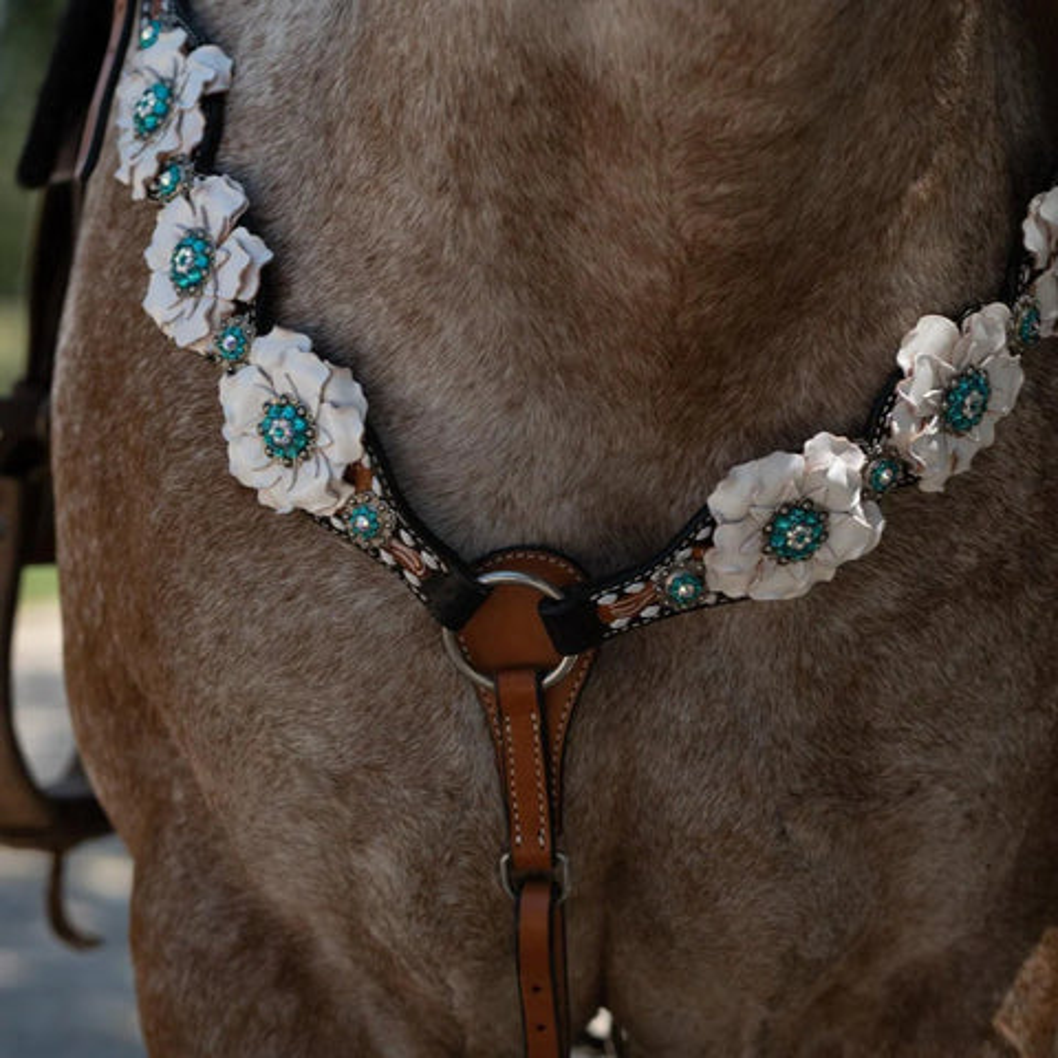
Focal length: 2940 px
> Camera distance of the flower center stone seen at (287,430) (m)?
1.41 metres
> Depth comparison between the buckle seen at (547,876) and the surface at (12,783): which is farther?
the surface at (12,783)
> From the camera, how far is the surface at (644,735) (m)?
1.44 metres
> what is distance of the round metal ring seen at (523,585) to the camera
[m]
1.41 metres
